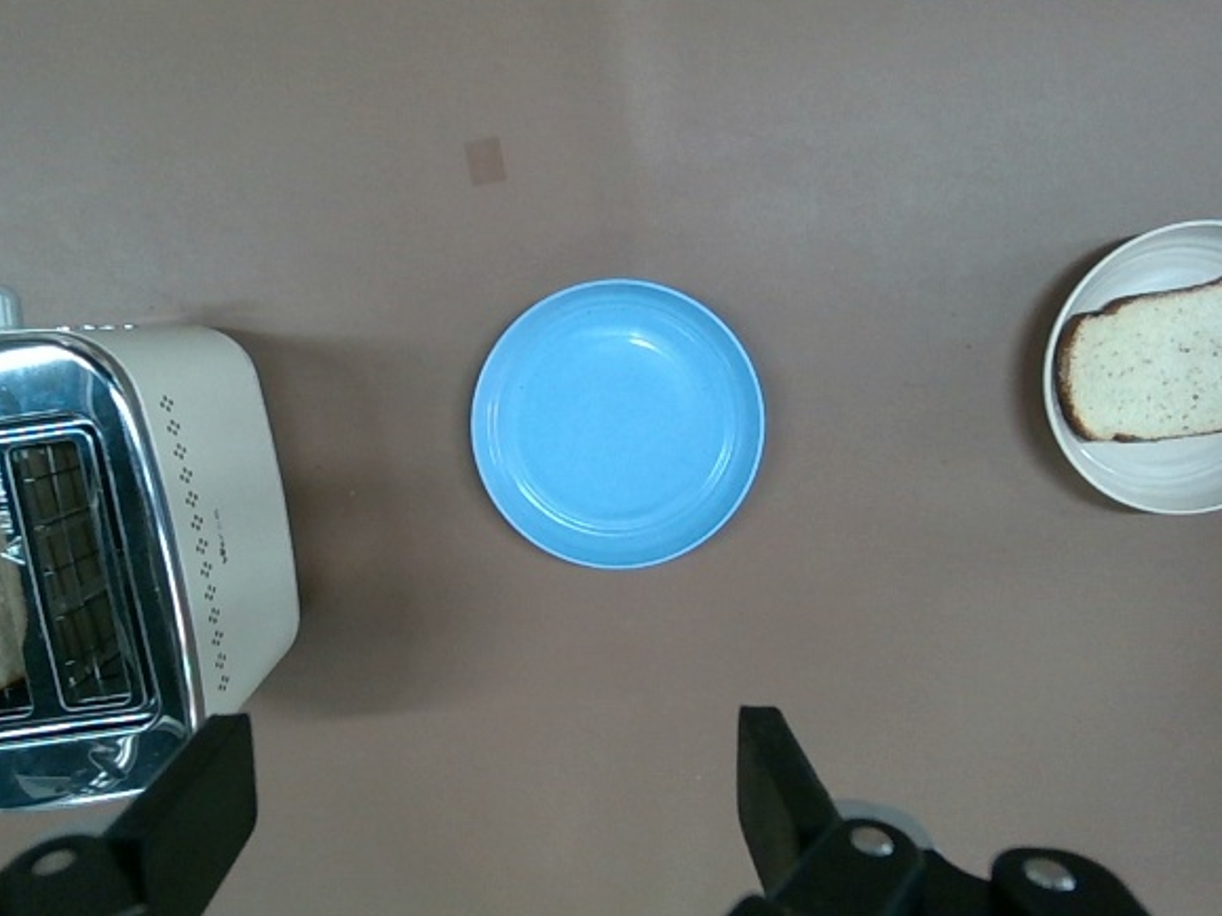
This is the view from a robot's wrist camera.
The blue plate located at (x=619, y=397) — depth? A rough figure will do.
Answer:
about 566 mm
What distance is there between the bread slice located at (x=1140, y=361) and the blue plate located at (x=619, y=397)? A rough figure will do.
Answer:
about 352 mm
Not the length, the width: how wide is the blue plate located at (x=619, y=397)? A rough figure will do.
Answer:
about 198 mm
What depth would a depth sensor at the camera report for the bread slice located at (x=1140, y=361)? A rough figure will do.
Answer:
about 546 mm
